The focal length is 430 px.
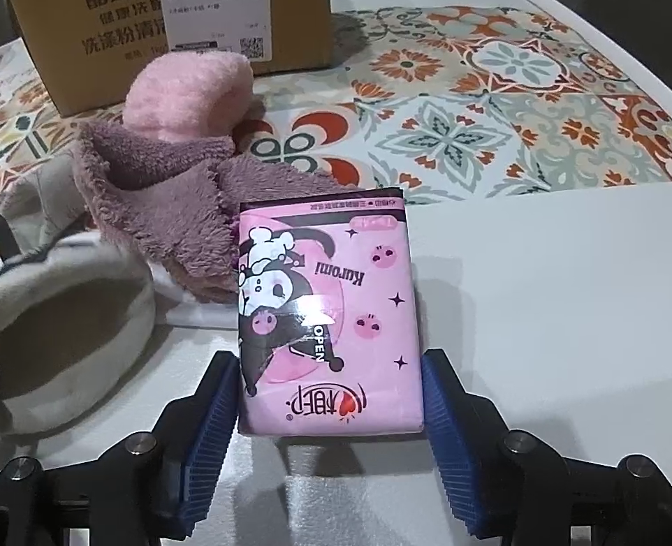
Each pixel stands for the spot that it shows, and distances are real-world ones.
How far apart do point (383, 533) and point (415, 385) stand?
0.169ft

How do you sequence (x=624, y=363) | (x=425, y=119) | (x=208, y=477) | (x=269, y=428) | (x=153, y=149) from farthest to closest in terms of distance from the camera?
(x=425, y=119)
(x=153, y=149)
(x=624, y=363)
(x=269, y=428)
(x=208, y=477)

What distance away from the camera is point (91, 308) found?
5.40 inches

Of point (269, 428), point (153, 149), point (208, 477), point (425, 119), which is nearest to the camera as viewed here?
point (208, 477)

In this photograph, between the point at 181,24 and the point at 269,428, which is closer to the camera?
the point at 269,428

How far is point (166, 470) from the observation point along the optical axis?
6.9cm

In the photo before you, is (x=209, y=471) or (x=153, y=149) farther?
(x=153, y=149)

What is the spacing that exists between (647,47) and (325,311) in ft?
1.522

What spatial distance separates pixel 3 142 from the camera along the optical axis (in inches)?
11.10

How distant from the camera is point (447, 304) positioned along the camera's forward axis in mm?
163

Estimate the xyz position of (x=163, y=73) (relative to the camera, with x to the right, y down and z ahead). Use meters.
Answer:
(-0.090, -0.103, 0.194)

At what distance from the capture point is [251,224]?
0.415 ft

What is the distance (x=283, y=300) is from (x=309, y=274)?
0.010 m

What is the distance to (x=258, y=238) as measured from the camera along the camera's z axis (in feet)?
0.409

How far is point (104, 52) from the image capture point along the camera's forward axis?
0.246 metres

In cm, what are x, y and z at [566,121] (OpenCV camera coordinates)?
(14.7, -9.4, 23.3)

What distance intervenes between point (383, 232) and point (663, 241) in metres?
0.159

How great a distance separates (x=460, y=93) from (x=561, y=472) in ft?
0.812

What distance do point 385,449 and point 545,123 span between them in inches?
8.30

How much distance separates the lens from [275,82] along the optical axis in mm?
277

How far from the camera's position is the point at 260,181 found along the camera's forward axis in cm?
15.9

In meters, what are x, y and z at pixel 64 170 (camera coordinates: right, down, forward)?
(-0.137, -0.050, 0.182)

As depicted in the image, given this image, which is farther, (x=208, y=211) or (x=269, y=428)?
(x=208, y=211)
